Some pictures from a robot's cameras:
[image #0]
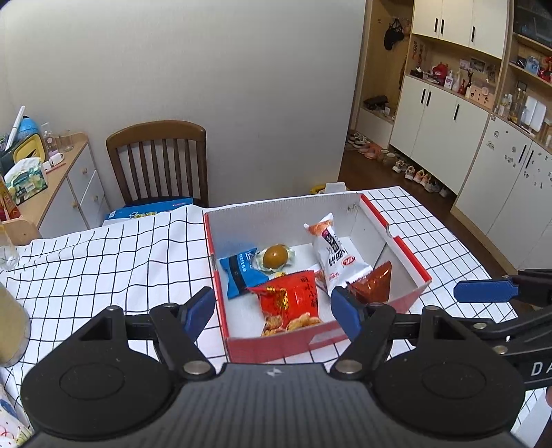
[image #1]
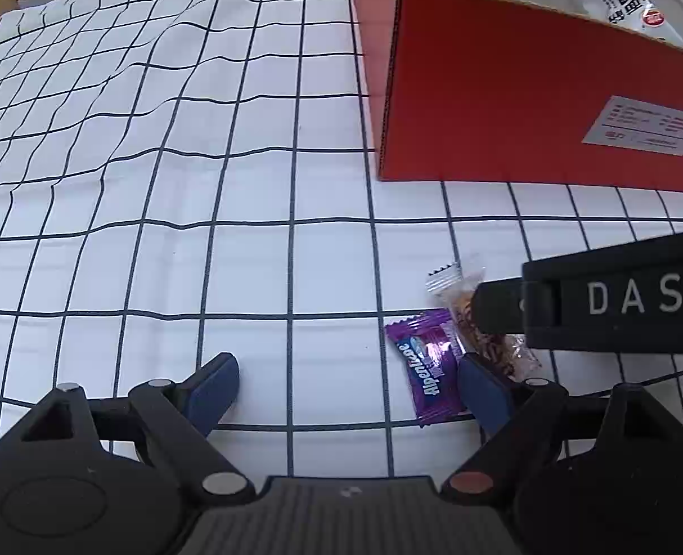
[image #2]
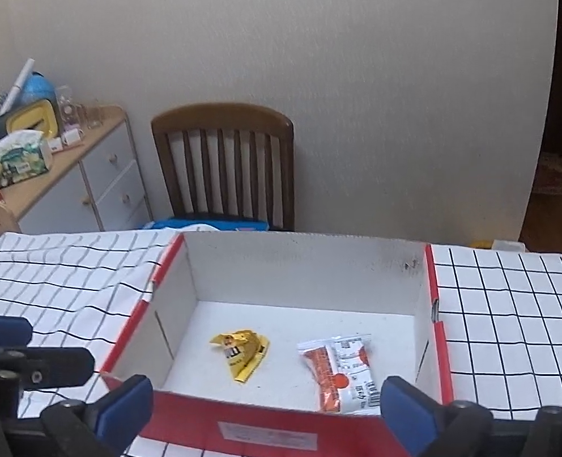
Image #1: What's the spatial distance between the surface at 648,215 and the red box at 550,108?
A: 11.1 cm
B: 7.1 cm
A
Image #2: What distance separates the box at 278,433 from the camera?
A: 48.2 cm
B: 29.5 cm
B
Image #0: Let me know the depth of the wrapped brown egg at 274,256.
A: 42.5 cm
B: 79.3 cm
A
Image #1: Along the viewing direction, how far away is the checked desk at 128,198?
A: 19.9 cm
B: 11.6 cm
A
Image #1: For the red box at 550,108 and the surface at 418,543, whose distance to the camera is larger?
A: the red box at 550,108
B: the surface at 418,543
A
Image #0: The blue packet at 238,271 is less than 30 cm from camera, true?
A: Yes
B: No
B
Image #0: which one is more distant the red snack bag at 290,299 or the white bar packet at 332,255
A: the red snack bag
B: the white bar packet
B
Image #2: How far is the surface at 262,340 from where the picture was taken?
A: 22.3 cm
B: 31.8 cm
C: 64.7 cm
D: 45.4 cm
D
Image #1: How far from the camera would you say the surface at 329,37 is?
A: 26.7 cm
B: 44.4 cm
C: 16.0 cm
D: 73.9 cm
A
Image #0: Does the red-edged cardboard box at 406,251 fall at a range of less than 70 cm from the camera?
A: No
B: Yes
B
